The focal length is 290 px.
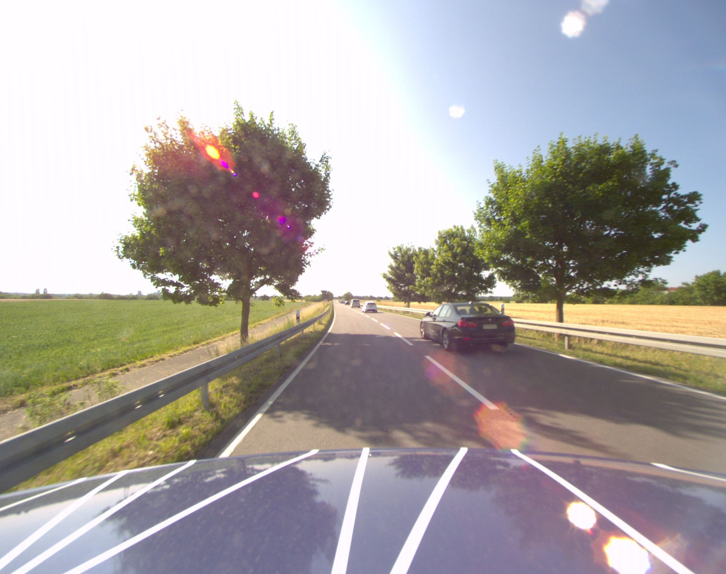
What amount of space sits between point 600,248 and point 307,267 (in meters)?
12.1

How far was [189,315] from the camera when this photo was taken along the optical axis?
39.5 metres

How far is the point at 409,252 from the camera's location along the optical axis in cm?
3888

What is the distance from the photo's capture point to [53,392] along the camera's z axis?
370 inches

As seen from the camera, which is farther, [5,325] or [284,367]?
[5,325]

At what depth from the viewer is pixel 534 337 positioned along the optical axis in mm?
5967

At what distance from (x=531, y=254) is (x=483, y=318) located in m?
6.02

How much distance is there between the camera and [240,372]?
205 inches

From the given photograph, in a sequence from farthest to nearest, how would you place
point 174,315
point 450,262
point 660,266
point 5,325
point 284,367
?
1. point 174,315
2. point 5,325
3. point 450,262
4. point 660,266
5. point 284,367

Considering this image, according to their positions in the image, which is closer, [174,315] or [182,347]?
[182,347]

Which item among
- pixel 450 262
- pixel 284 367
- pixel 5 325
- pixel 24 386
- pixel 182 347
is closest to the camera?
pixel 284 367

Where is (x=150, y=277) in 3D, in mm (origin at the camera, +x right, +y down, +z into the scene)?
(-8140, -320, 11235)

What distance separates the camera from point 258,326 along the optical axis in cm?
2988

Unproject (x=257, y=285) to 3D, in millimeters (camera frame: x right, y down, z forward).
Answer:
(-5132, -60, 14128)

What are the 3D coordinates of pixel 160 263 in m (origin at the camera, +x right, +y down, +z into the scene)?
(-7.67, -0.85, 11.11)

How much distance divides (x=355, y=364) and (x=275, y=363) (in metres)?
2.15

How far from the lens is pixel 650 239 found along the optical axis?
10038 mm

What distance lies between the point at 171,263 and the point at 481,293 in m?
24.5

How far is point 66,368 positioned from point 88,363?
2.46 feet

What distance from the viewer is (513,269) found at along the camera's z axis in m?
12.4

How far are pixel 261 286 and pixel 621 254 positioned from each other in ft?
48.0

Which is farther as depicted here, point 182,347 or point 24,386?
point 182,347

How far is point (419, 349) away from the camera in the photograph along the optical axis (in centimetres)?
942
